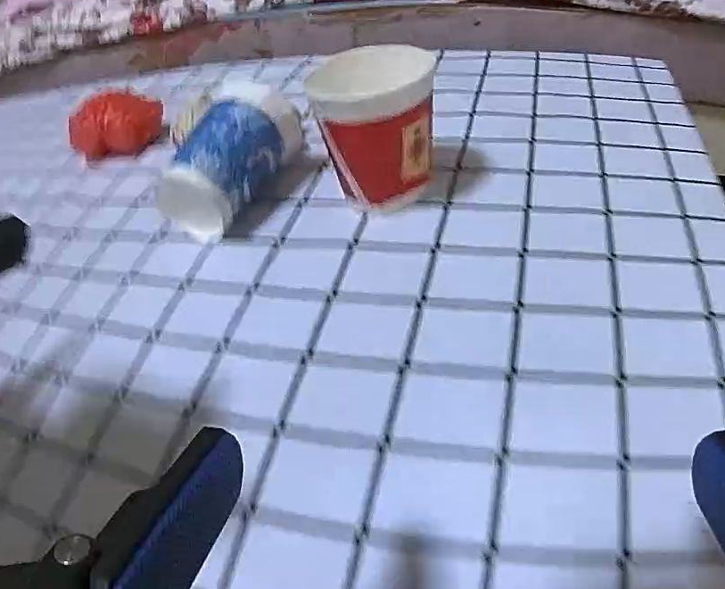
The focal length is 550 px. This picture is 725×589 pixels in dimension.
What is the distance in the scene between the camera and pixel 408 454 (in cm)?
20.1

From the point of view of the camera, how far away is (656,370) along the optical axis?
201mm

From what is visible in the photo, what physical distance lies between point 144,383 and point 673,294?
10.11 inches

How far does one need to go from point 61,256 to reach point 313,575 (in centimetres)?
28.9

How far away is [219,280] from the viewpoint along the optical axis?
296 mm

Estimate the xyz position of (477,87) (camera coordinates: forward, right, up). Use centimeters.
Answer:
(41.4, 8.9, 16.8)

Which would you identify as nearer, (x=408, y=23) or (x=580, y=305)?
(x=580, y=305)

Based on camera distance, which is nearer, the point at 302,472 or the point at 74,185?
the point at 302,472

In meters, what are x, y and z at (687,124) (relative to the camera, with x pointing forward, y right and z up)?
(0.334, 0.232, 0.125)

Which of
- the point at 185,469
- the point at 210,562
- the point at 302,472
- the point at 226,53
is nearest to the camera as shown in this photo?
the point at 185,469

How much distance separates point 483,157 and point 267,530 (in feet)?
0.840

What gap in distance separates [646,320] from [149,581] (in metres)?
0.219

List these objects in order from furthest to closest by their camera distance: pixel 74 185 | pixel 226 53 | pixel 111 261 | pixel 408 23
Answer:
1. pixel 226 53
2. pixel 408 23
3. pixel 74 185
4. pixel 111 261

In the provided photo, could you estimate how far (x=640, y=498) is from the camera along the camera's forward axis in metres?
0.165

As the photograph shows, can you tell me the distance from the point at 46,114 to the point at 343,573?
63.7 cm

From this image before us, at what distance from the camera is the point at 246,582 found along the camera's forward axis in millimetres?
175

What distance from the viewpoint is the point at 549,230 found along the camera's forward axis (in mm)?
276

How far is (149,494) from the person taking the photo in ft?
0.294

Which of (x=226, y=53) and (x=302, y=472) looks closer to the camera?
(x=302, y=472)

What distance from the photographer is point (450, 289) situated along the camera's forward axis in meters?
0.258

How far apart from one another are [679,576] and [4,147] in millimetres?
704

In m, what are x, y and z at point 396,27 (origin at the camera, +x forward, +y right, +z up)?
(0.534, 0.027, 0.282)

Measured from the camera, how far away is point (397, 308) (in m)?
0.256
